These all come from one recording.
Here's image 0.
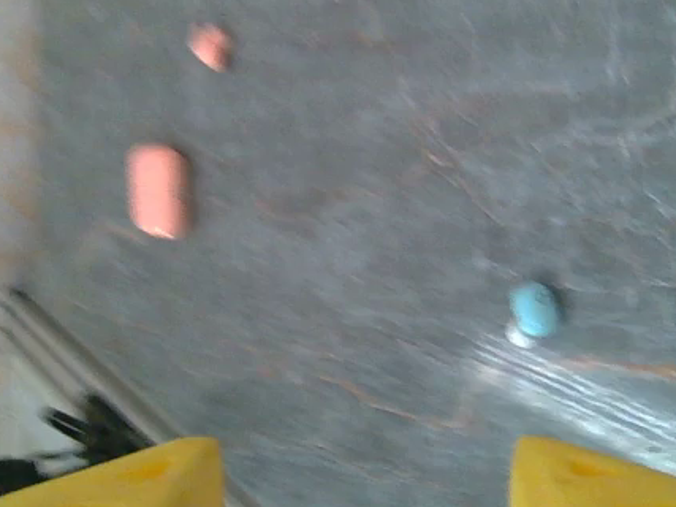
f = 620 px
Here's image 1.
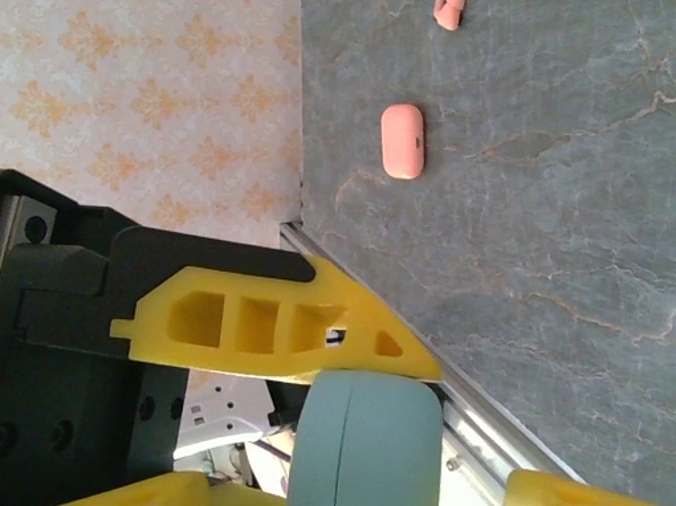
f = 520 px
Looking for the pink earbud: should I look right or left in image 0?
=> left
